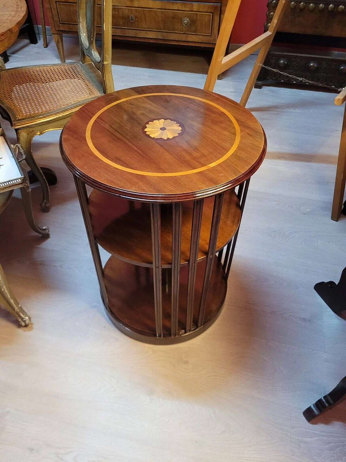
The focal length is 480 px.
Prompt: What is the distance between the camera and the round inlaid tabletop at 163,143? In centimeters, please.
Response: 121.0 centimeters

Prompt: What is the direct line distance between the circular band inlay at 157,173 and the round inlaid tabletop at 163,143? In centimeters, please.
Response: 12.7 centimeters

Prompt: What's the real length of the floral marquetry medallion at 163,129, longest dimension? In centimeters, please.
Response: 10.7 centimeters

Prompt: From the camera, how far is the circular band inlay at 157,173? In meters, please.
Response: 1.117 meters

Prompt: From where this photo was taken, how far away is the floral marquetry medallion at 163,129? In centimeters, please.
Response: 125.8 centimeters

